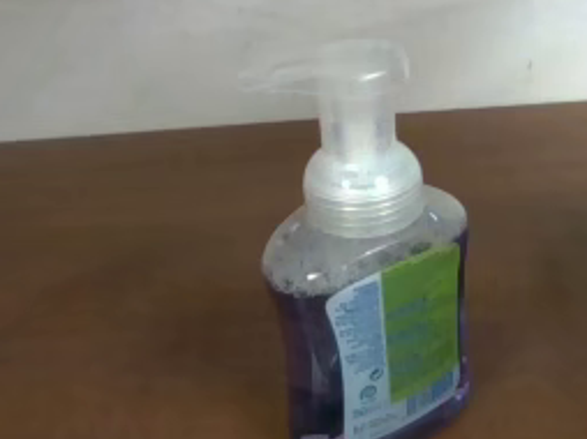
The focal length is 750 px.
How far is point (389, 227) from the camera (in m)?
0.26
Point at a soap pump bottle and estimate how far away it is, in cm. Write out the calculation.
Pixel: (368, 248)
Edges: (264, 255), (465, 252)
Span in pixels = sqrt((465 - 264)**2 + (255 - 252)**2) = 201 px
Real span ~ 7.2 cm
Depth = focal length * real span / span in pixels = 750 * 7.2 / 201 = 26.9 cm
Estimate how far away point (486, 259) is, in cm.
43.1
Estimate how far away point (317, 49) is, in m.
0.59
